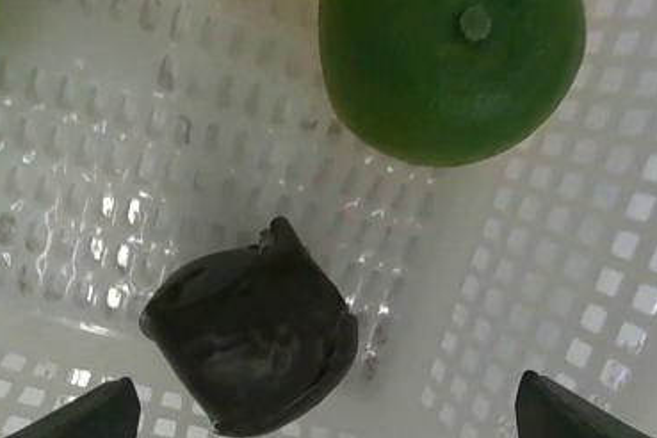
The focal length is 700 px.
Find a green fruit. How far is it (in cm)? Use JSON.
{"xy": [451, 11], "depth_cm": 17.1}
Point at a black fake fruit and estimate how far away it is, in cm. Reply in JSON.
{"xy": [253, 328], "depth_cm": 19.1}
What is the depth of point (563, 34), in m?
0.178
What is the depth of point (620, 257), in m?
0.180
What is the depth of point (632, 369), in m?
0.171
